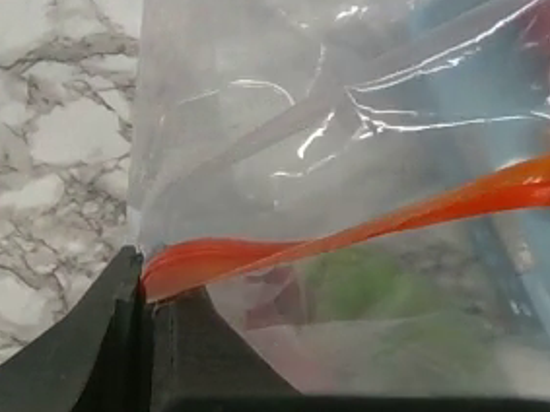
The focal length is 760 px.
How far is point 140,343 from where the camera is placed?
100mm

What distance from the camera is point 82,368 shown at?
85mm

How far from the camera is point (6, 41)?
0.438m

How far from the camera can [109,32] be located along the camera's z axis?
44.7cm

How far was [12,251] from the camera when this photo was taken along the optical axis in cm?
42.8

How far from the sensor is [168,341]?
95 mm
